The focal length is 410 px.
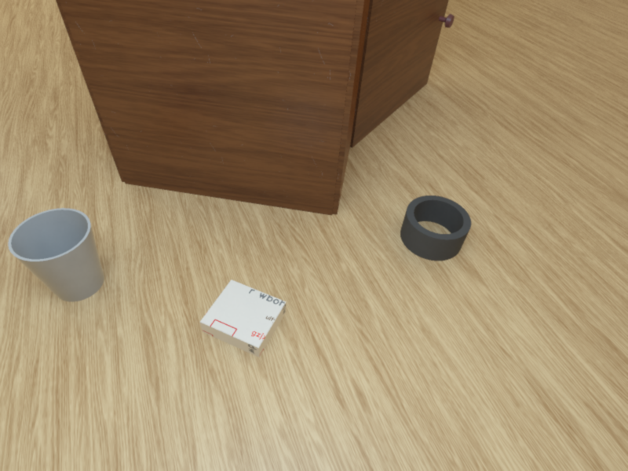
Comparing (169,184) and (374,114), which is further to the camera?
(374,114)

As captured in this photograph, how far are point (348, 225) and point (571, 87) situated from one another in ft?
2.70

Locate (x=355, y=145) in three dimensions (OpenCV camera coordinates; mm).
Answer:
(86, -183, 838)

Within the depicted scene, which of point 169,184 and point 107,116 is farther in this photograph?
point 169,184

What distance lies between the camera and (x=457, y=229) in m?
0.65

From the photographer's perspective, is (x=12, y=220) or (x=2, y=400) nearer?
(x=2, y=400)

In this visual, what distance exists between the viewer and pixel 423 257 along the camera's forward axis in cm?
63.4

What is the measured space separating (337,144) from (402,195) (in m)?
0.20

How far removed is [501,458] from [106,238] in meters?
0.60

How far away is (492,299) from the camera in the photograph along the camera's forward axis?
1.926ft

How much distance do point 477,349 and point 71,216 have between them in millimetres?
554

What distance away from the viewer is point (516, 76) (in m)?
1.10

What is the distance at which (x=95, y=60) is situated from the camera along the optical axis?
0.56m

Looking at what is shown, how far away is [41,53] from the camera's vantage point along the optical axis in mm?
1054

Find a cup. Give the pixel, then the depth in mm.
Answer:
(53, 239), 546 mm

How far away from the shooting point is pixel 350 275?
603mm

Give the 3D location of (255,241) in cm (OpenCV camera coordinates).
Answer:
(-9.1, 0.9, 64.1)

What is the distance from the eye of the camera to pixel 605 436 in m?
0.46

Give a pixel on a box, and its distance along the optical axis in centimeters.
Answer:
(244,318), 51.5 centimeters
